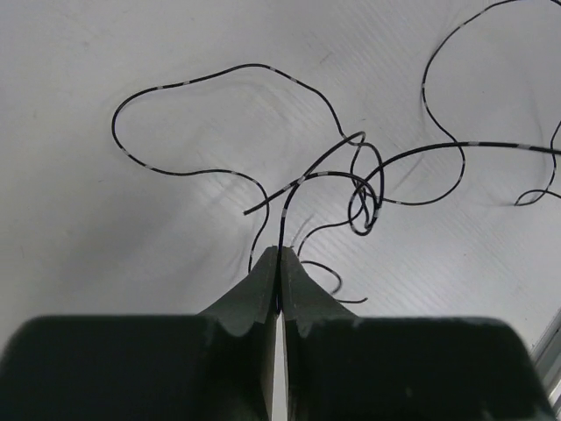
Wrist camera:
1. Does the spot at [405, 283] lie beyond 40 cm of the camera? Write 1 for yes and 0 for no.
0
2. Quick one: depth of the spot at [241, 319]? Measure in cm.
About 7.4 cm from the camera.
3. Assess if the spot at [261, 401] is at a larger distance from the camera than the spot at [82, 151]. Write 1 for yes and 0 for no.
0
4. The spot at [531, 318] is how far from the camera? Measure in cm.
Looks like 25.9 cm.
